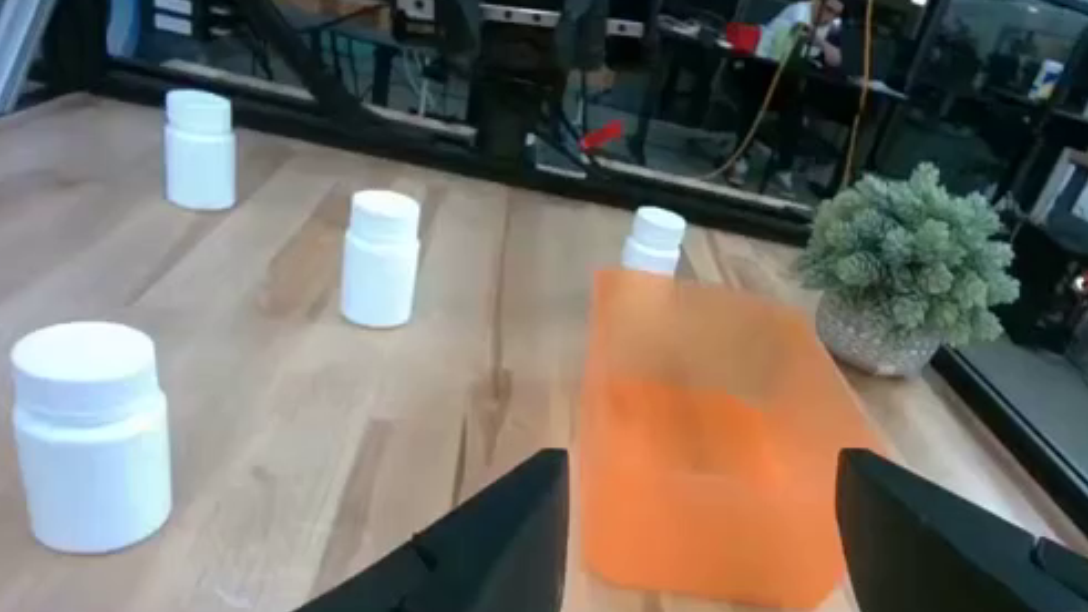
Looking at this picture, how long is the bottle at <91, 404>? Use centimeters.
8.1
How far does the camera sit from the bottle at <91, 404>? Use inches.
8.9
